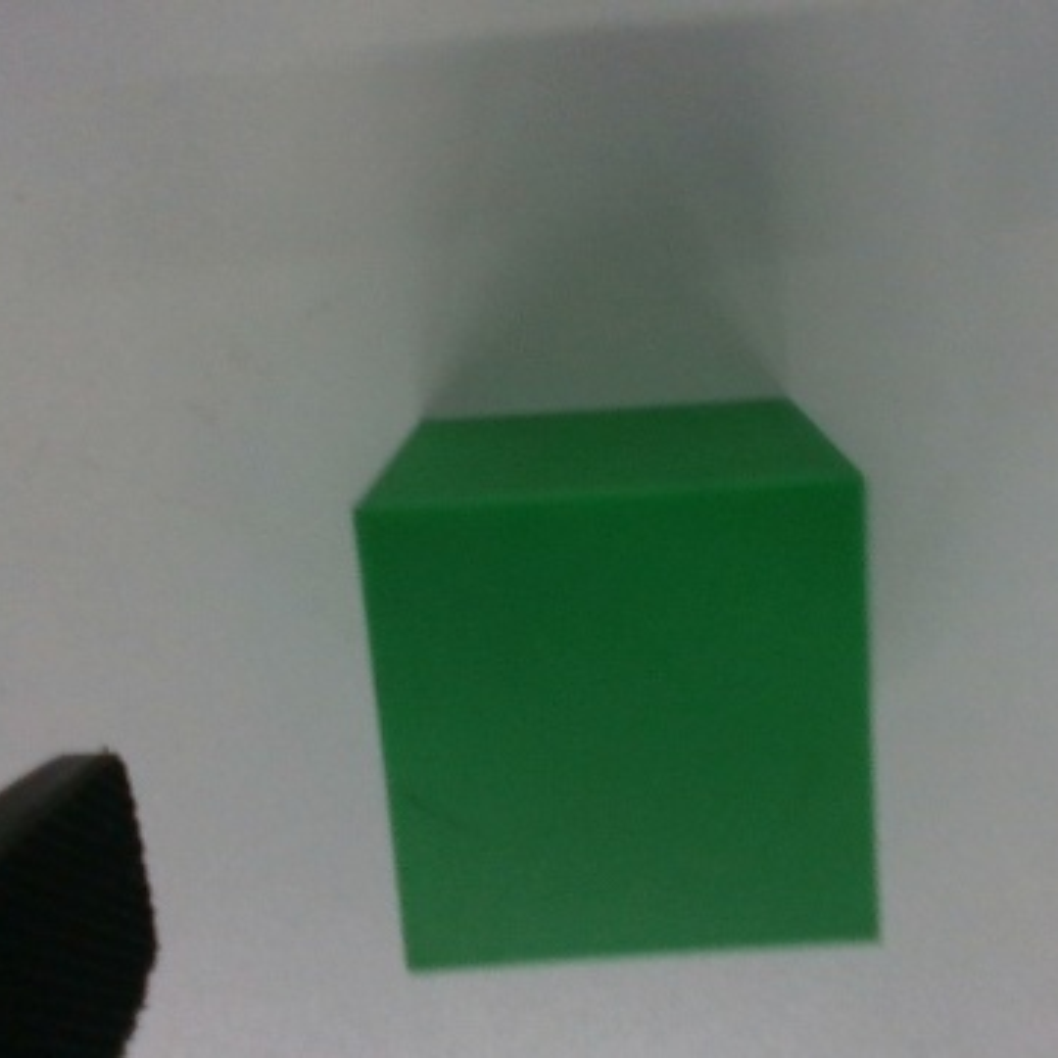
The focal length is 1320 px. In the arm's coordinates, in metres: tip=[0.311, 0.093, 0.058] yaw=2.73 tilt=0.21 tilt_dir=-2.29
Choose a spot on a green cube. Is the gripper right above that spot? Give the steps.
Green cube: pixel (615, 568)
Where the gripper would land: (664, 823)
Gap right in the picture ≈ -0.004 m
Gap up in the picture ≈ 0.028 m
Picture right, in the arm's axes = (cos(yaw), sin(yaw)) = (cos(2.73), sin(2.73)) = (-0.916, 0.400)
Picture up, in the arm's axes = (-sin(yaw), cos(yaw)) = (-0.400, -0.916)
Move = gap right × picture right + gap up × picture up = -0.004 × (-0.916, 0.400) + 0.028 × (-0.400, -0.916) = (-0.008, -0.027) m
New position = tip + move = (0.311, 0.093) + (-0.008, -0.027) = (0.303, 0.066) m
Distance to move = √((-0.008)² + (-0.027)²) = 0.028 m
Lined up (within 0.02 m)? 0.028 ≥ 0.02, so no
